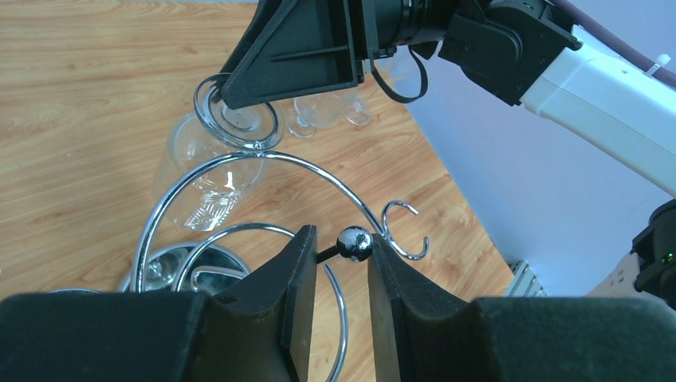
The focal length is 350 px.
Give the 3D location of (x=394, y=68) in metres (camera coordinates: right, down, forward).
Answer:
(0.117, -0.296, 0.802)

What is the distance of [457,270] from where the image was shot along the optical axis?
2.057 ft

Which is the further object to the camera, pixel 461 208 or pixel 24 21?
pixel 461 208

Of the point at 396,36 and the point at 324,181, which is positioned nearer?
the point at 396,36

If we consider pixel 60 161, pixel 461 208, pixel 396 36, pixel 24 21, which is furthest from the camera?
pixel 461 208

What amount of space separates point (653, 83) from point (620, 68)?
25 mm

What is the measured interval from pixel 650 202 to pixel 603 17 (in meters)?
0.32

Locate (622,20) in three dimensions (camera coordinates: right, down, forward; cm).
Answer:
(43.3, -27.2, 52.9)

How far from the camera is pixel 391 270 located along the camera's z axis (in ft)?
0.32

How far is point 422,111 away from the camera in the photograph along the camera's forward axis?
807 millimetres

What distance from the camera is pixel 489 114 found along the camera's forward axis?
711mm

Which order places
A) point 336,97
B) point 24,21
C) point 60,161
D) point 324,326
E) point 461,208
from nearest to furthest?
point 324,326, point 60,161, point 24,21, point 336,97, point 461,208

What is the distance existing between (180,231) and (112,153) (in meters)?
0.11

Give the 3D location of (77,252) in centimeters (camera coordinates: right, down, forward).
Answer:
(-25.5, 5.6, 32.5)

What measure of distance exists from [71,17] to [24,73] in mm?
101

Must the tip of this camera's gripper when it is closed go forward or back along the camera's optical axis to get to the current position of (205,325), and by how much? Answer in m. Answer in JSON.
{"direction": "back", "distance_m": 0.117}

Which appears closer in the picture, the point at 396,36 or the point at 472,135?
the point at 396,36

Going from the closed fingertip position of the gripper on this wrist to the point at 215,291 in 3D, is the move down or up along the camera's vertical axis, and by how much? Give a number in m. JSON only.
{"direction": "down", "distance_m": 0.088}

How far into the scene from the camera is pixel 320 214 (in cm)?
50.4

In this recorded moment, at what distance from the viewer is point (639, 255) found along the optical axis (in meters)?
0.33

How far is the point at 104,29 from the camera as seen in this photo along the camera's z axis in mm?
428

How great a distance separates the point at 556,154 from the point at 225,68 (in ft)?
2.14

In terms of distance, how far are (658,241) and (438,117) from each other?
529 millimetres

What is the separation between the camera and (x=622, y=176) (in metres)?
0.60

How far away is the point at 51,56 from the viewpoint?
381 millimetres

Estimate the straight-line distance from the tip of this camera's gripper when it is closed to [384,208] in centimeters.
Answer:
43.3

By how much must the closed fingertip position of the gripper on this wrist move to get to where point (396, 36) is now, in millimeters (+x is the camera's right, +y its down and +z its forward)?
(39, -134, 101)
